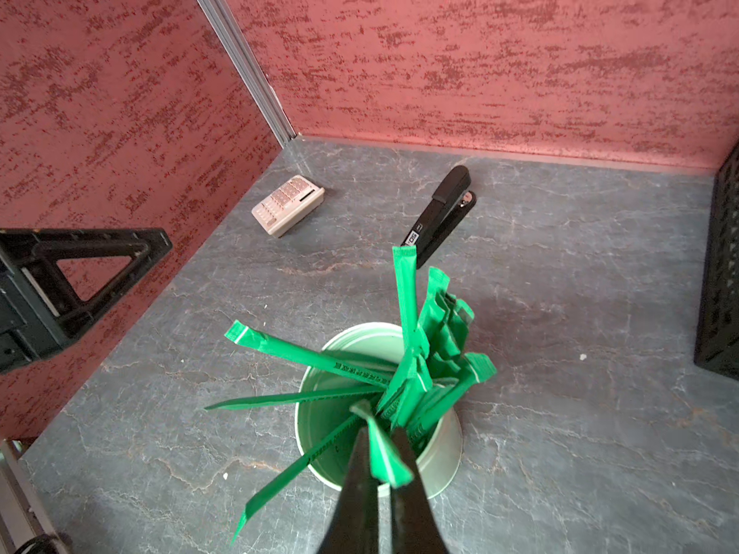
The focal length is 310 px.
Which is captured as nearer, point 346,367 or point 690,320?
point 346,367

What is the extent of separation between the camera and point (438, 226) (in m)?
0.46

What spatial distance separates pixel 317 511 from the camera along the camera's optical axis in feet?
1.07

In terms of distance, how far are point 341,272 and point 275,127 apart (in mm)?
470

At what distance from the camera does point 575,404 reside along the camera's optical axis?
300 mm

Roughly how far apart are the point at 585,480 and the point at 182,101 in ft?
2.61

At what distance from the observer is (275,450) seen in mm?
375

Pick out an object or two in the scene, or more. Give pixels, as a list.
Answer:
- cup (445, 454)

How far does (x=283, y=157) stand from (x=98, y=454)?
1.895 ft

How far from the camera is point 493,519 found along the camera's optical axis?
0.28m

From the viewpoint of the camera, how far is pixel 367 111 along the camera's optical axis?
0.62 meters

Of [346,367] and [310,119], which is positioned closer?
[346,367]

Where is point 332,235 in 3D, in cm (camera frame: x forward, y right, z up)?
(53.4, -6.2, 6.6)

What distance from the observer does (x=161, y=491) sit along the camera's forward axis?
0.39 meters

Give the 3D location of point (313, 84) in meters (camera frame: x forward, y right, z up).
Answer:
(0.642, -0.114, 0.371)

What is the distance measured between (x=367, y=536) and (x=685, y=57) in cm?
52.3

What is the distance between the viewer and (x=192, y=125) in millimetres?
625
